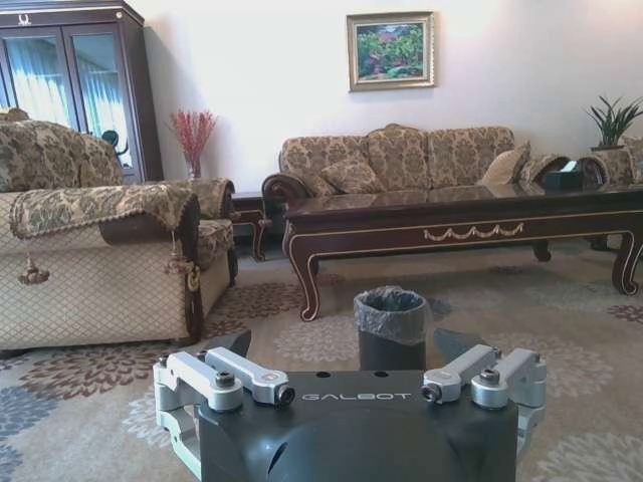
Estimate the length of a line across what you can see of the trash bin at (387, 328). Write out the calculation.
Real span: about 19.9 cm
Edges: (358, 329), (425, 327)
Span in pixels = sqrt((425 - 358)^2 + (329 - 327)^2) = 67 px
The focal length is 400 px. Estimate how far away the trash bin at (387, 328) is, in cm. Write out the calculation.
Depth = focal length * real span / span in pixels = 400 * 19.9 / 67 = 118.8 cm
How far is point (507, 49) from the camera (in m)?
3.575
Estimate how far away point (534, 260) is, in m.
2.587
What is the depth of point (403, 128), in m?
3.536
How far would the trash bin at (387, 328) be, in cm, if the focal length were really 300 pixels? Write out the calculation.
Depth = focal length * real span / span in pixels = 300 * 19.9 / 67 = 89.1 cm
